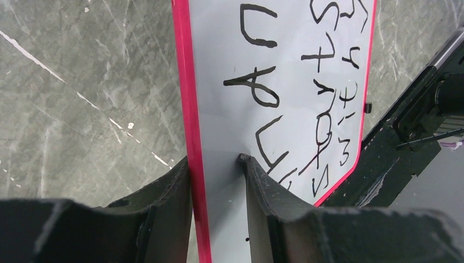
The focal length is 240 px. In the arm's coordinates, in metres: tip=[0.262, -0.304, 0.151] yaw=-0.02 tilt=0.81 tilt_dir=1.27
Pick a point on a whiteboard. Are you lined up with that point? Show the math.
Whiteboard: pixel (274, 55)
Going straight down, the gripper lands at: (221, 160)
Gap right in the image ≈ 0.037 m
Gap up in the image ≈ 0.068 m
Image right, in the arm's axes = (cos(yaw), sin(yaw)) = (cos(-0.02), sin(-0.02)) = (1.000, -0.020)
Image up, in the arm's axes = (-sin(yaw), cos(yaw)) = (0.020, 1.000)
Move = gap right × image right + gap up × image up = 0.037 × (1.000, -0.020) + 0.068 × (0.020, 1.000) = (0.038, 0.067) m
New position = tip + move = (0.262, -0.304) + (0.038, 0.067) = (0.300, -0.237) m
Distance to move = √(0.038² + 0.067²) = 0.077 m
Lined up (within 0.02 m)? 0.077 ≥ 0.02, so no
